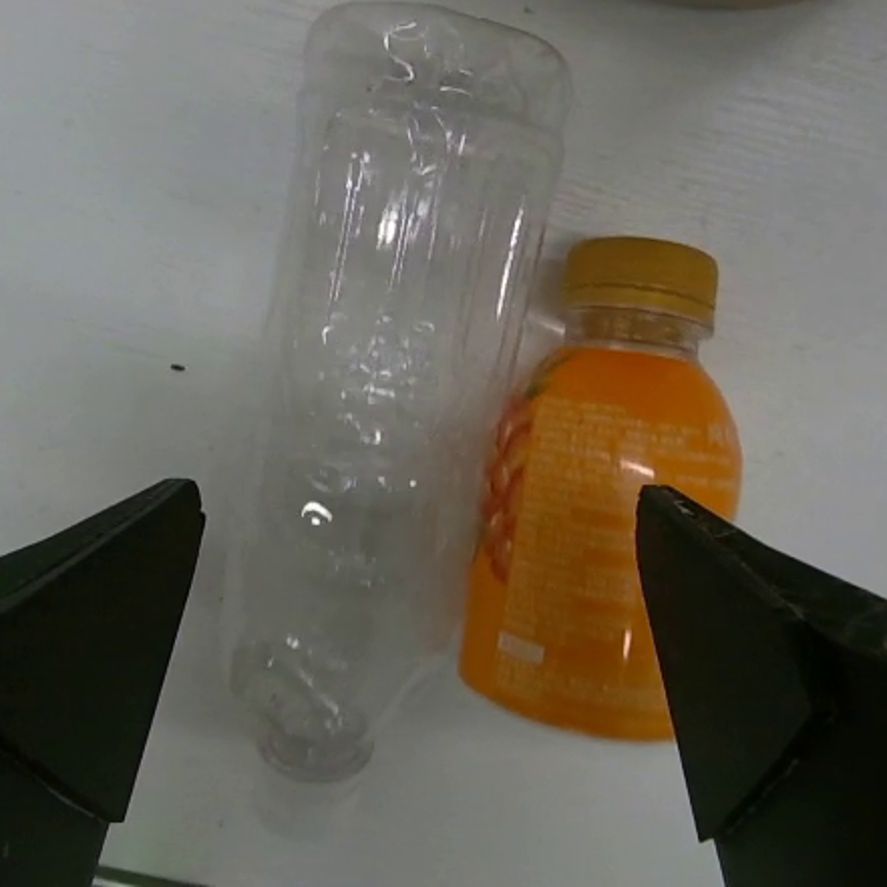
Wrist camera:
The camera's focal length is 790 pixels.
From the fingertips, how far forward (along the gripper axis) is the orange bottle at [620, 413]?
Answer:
About 3.4 cm.
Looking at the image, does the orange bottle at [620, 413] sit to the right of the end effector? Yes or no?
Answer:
yes
